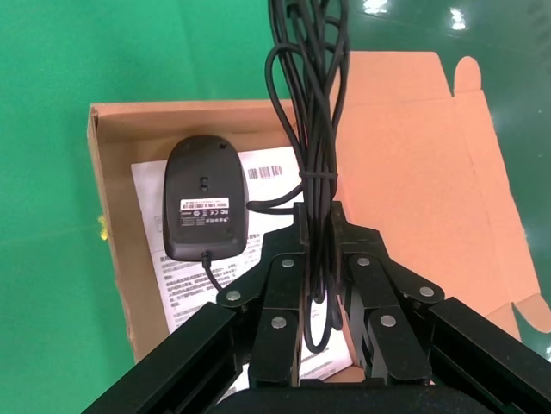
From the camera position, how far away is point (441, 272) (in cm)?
34.5

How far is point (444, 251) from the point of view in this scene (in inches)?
13.97

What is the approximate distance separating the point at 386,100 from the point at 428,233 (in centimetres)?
13.4

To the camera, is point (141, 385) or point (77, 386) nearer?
point (141, 385)

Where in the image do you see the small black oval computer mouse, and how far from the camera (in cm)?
[205,198], 26.5 cm

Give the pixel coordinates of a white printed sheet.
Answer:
(186, 294)

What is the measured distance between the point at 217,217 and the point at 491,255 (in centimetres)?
30.6

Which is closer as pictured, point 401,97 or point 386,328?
point 386,328

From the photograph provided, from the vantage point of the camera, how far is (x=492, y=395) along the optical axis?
7.9 cm

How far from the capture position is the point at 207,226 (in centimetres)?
26.1

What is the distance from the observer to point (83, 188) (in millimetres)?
269

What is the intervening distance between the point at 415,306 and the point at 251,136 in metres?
0.258

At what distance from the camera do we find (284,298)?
97 millimetres

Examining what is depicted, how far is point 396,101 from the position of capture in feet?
1.205

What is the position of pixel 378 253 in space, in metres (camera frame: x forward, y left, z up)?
(0.119, -0.033, -0.015)

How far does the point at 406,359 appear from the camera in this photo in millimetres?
76

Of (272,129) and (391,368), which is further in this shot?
(272,129)

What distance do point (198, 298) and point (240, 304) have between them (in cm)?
19.3

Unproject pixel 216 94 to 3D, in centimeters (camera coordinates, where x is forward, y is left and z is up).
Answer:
(32.8, 5.0, 9.7)
